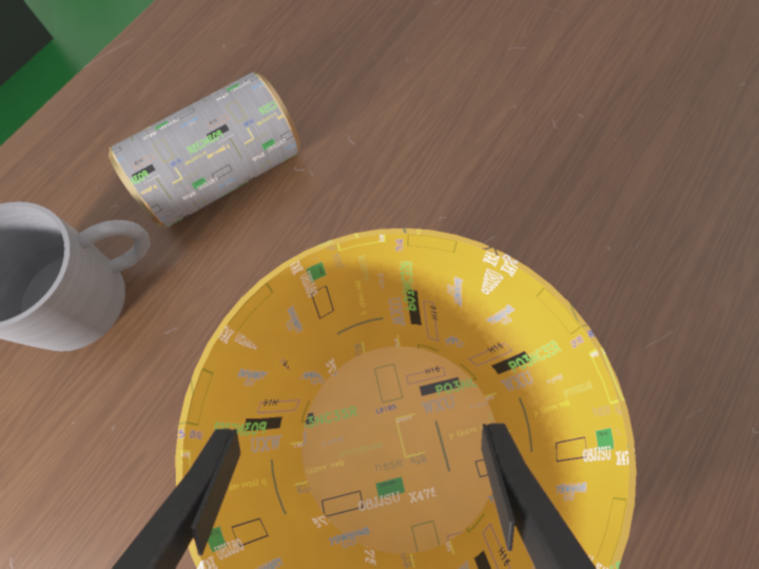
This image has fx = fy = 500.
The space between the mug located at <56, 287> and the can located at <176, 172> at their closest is 11mm.
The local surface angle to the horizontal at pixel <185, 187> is 64°.
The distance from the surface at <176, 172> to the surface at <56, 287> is 104mm.
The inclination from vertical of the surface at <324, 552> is 35°.
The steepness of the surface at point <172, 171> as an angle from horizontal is 40°.
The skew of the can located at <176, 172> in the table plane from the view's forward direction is 61°.
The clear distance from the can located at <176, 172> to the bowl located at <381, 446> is 122mm.
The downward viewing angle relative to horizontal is 70°.
